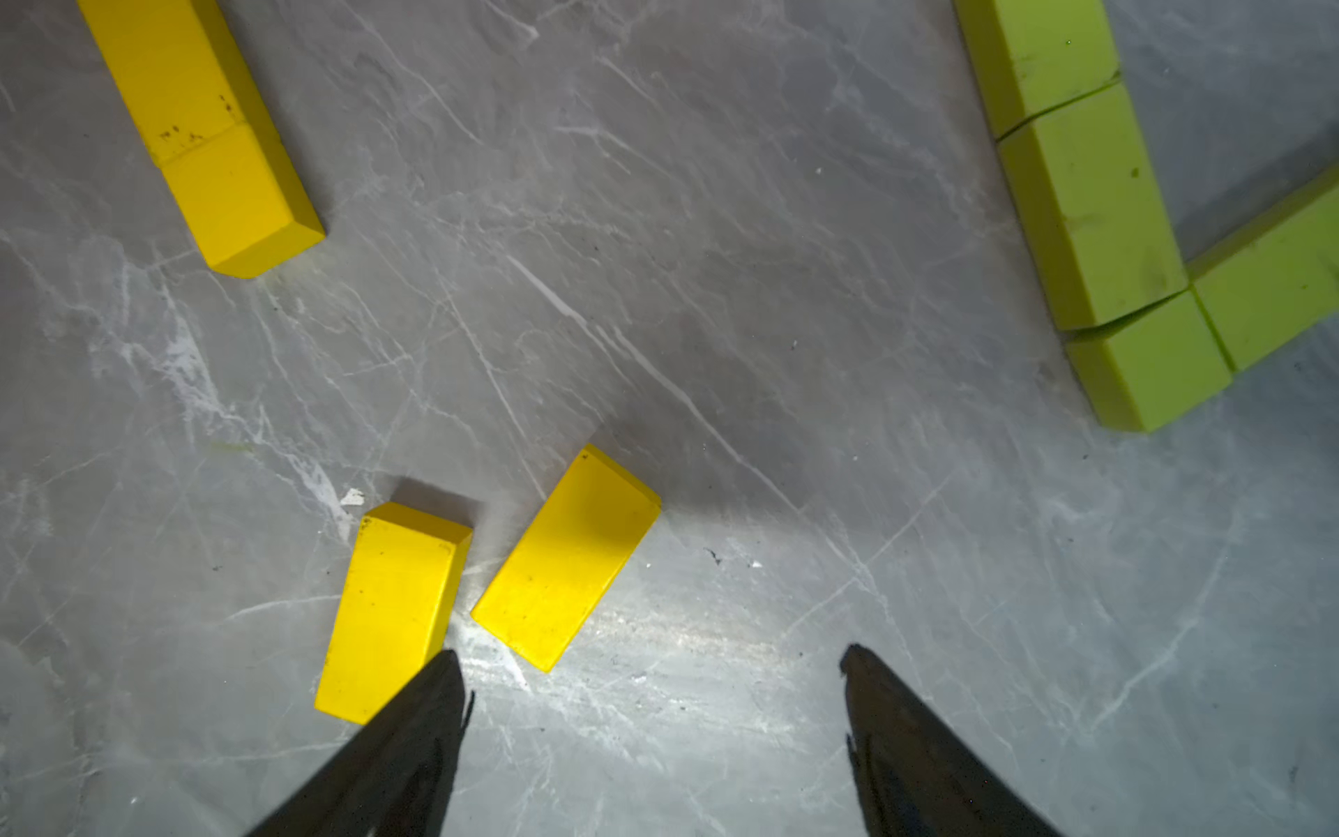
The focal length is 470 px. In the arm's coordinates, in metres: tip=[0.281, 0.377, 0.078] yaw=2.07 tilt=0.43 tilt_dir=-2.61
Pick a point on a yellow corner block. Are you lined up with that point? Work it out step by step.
Yellow corner block: pixel (164, 42)
Spot straight below the gripper: (661, 562)
Gap right in the picture: about -0.146 m
Gap up in the picture: about 0.148 m
Picture right, in the arm's axes = (cos(yaw), sin(yaw)) = (cos(2.07), sin(2.07)) = (-0.479, 0.878)
Picture up, in the arm's axes = (-sin(yaw), cos(yaw)) = (-0.878, -0.479)
Move = gap right * picture right + gap up * picture up = -0.146 * (-0.479, 0.878) + 0.148 * (-0.878, -0.479) = (-0.060, -0.199) m
New position = tip + move = (0.281, 0.377) + (-0.060, -0.199) = (0.221, 0.178) m
Distance to move = sqrt((-0.060)^2 + (-0.199)^2) = 0.208 m
Lined up (within 0.02 m)? 0.208 >= 0.02, so no
